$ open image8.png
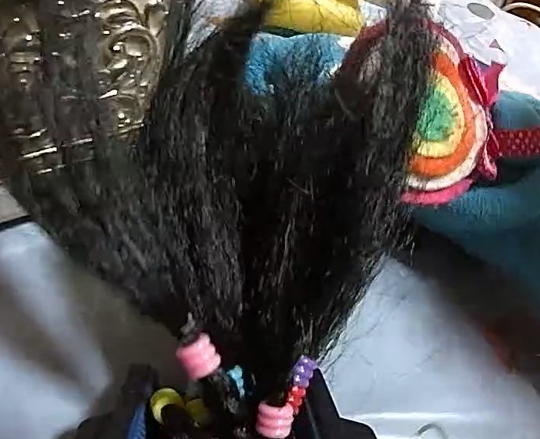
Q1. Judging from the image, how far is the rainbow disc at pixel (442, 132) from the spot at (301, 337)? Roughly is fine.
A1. ~8 centimetres

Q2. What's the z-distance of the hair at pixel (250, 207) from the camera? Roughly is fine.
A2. It's roughly 10 centimetres from the lens.

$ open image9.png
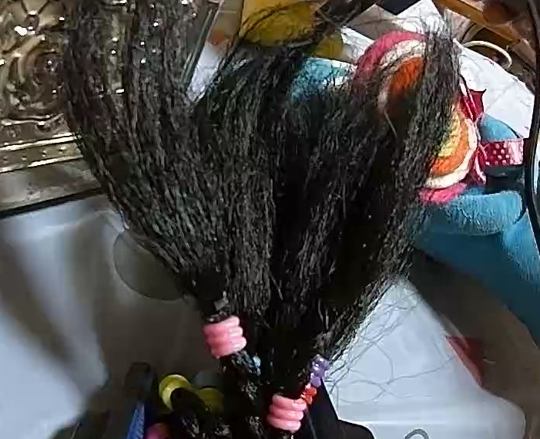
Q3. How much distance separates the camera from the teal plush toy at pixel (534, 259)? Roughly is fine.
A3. I'd estimate 17 centimetres.

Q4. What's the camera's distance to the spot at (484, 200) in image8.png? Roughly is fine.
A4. The spot at (484, 200) in image8.png sits about 15 centimetres away.

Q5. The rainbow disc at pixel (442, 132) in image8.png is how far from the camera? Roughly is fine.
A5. Somewhere near 14 centimetres.

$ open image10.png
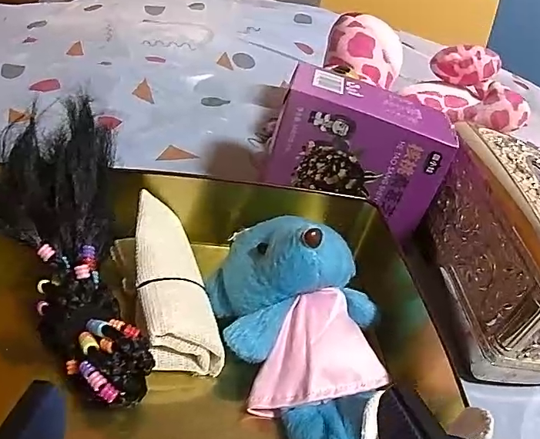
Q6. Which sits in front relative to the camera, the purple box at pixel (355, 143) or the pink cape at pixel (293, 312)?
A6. The pink cape is nearer.

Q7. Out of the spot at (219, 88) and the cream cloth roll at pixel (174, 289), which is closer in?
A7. The nearer one is the cream cloth roll at pixel (174, 289).

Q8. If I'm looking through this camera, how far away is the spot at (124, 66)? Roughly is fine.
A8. 50 centimetres.

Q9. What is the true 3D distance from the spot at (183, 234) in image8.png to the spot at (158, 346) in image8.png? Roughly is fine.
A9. Straight line: 5 centimetres.

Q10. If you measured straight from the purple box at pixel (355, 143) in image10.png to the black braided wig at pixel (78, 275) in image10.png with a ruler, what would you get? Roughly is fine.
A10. Best guess: 19 centimetres.

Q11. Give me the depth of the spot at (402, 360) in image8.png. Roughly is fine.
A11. Estimated at 15 centimetres.

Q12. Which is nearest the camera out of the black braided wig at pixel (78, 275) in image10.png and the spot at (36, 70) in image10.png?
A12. The black braided wig at pixel (78, 275) in image10.png is nearer.

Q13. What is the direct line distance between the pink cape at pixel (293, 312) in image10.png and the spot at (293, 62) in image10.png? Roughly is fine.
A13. About 46 centimetres, straight-line.

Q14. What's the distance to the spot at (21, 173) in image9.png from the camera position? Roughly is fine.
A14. Depth: 12 centimetres.

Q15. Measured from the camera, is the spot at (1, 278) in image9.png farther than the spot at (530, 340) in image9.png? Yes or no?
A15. No.

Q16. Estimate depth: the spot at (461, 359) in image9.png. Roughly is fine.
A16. That's 17 centimetres.

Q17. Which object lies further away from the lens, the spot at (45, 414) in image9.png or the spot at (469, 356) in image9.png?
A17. The farther one is the spot at (469, 356) in image9.png.

